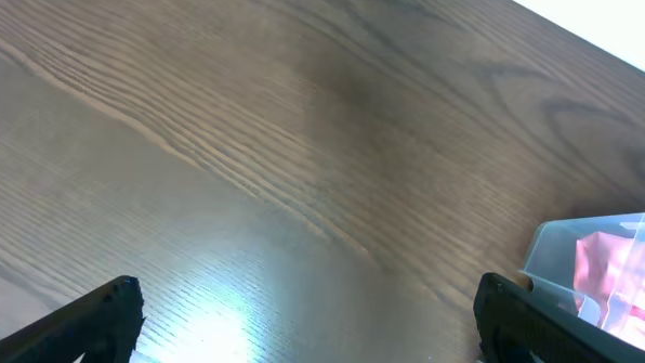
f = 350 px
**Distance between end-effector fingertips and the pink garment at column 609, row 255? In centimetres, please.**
36.6 cm

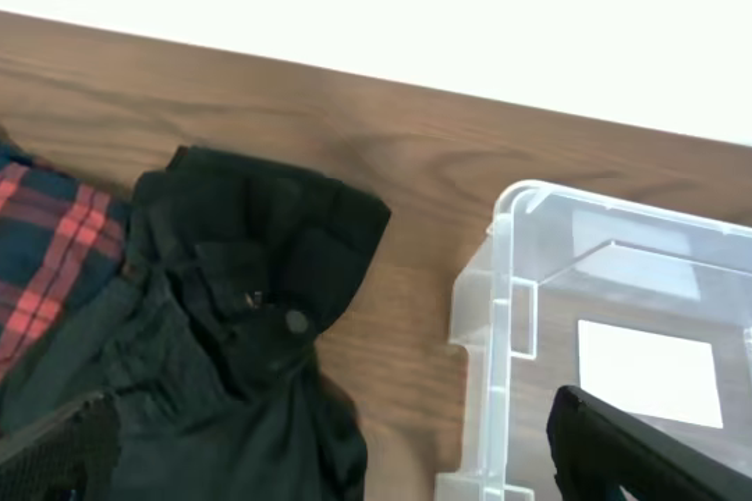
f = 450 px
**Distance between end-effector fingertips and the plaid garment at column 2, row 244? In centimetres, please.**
35.4 cm

